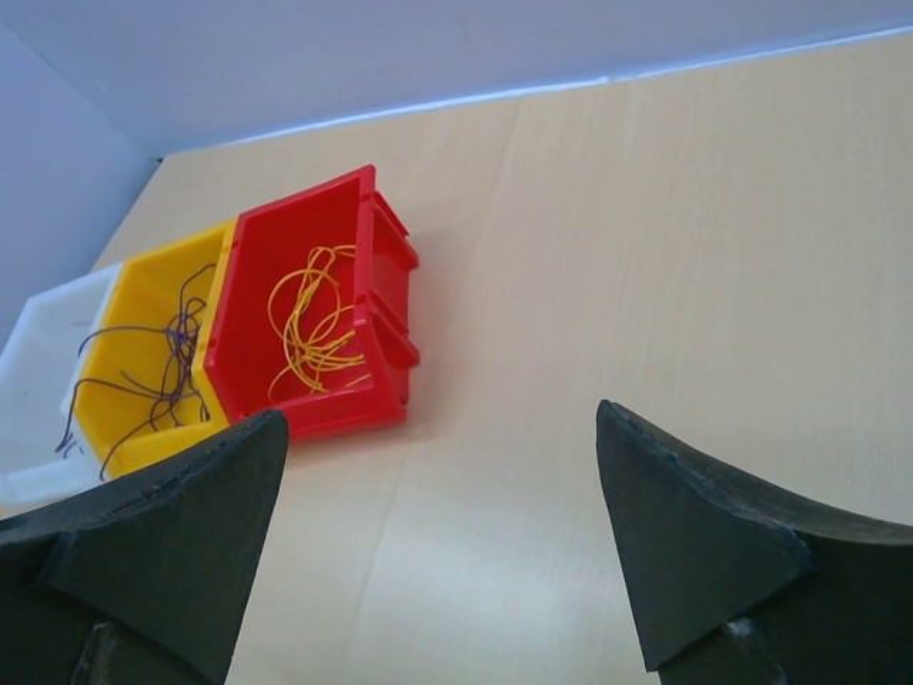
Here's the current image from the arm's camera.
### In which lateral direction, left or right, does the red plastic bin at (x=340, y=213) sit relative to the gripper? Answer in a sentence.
The side of the gripper that the red plastic bin at (x=340, y=213) is on is the left.

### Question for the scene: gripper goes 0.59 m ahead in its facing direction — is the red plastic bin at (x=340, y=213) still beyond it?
No.

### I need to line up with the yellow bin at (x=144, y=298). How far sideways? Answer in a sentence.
I need to move sideways to line up with the yellow bin at (x=144, y=298), and the move is 0.258 m left.

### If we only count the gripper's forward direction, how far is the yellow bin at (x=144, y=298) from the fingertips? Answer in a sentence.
The approach-axis offset between the TCP and the yellow bin at (x=144, y=298) is 0.254 m.

